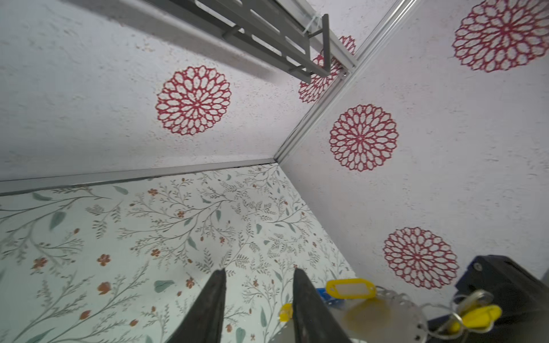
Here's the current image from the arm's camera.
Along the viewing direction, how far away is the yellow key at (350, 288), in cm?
19.7 centimetres
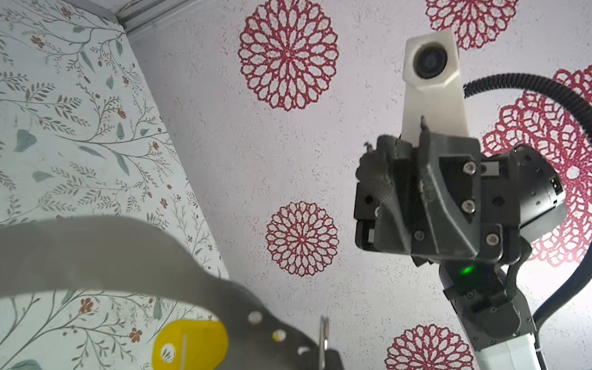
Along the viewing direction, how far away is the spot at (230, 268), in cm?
73.6 centimetres
